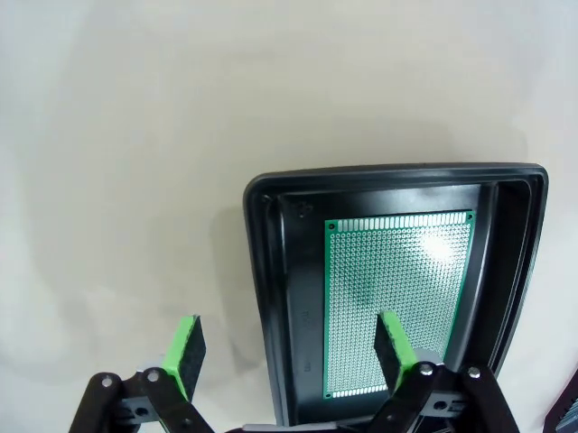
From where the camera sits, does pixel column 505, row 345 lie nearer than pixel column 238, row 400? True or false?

true

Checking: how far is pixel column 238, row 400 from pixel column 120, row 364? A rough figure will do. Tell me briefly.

It comes to 8 centimeters.

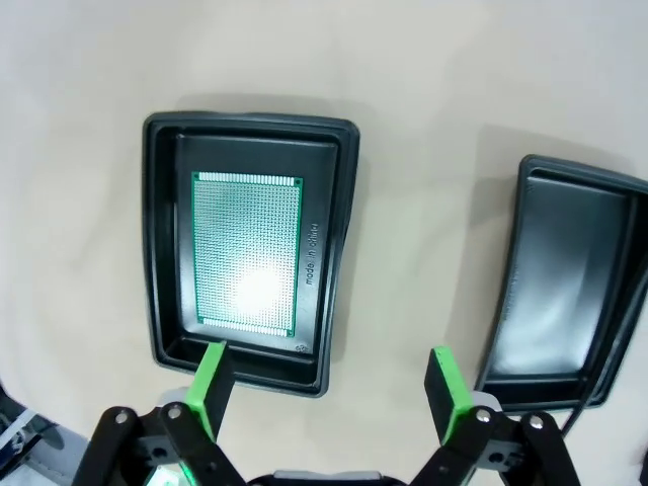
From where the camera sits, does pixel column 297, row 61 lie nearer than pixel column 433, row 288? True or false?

true

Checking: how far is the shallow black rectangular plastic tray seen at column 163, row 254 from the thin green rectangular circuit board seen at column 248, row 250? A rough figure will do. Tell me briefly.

It comes to 6 centimeters.

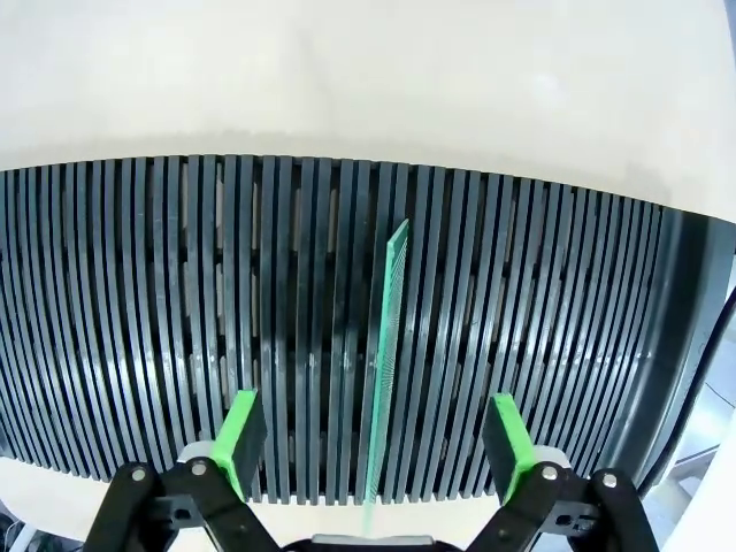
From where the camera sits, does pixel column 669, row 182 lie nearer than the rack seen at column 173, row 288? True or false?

false

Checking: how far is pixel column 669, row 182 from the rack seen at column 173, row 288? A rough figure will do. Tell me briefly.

It comes to 28 centimeters.

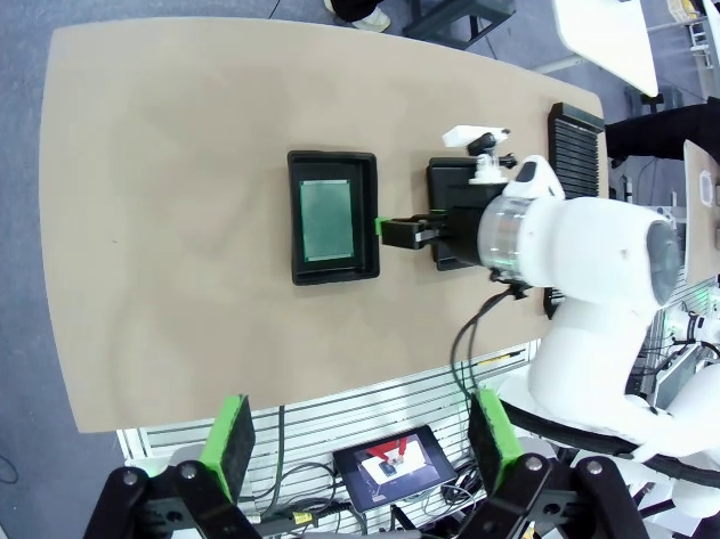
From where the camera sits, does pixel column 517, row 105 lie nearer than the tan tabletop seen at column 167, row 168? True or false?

false

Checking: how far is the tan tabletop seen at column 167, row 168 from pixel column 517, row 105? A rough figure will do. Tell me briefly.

It comes to 67 centimeters.

